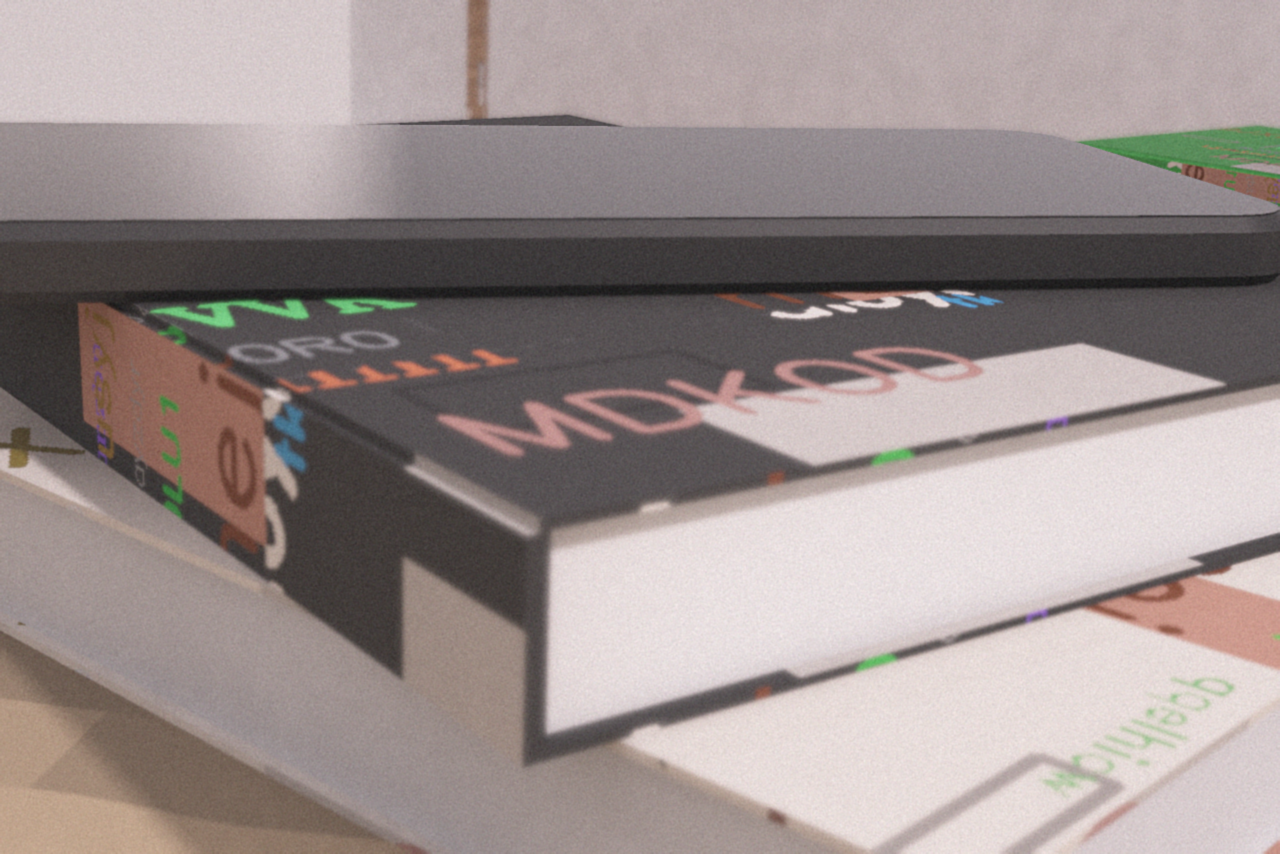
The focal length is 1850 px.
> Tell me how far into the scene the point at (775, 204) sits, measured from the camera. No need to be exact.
roughly 21 cm
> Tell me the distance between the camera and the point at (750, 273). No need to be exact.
roughly 20 cm
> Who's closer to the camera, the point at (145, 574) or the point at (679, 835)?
the point at (679, 835)
